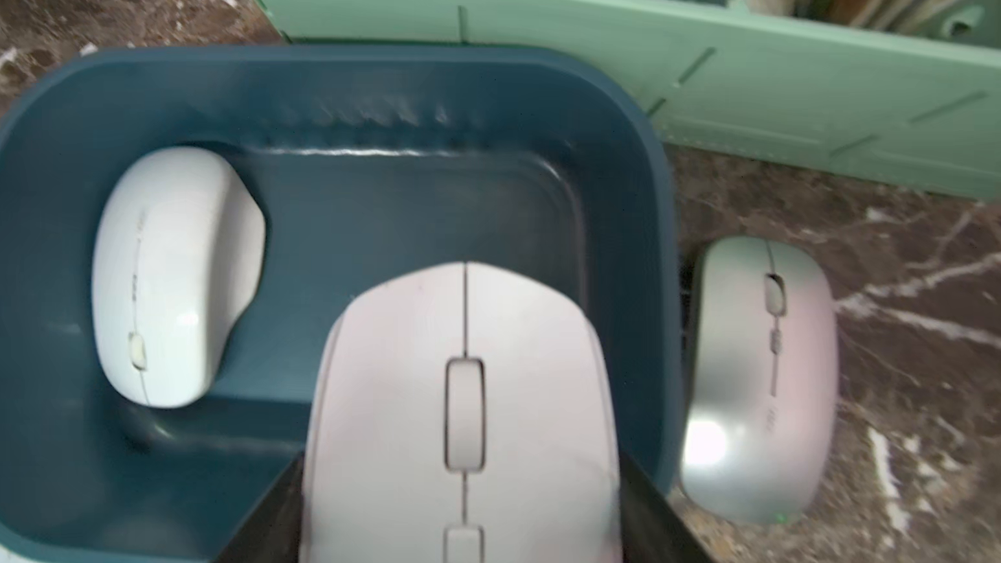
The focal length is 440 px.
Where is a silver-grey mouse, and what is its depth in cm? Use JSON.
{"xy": [764, 315], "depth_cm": 17.8}
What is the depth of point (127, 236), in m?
0.19
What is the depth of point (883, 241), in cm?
20.1
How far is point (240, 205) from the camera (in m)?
0.20
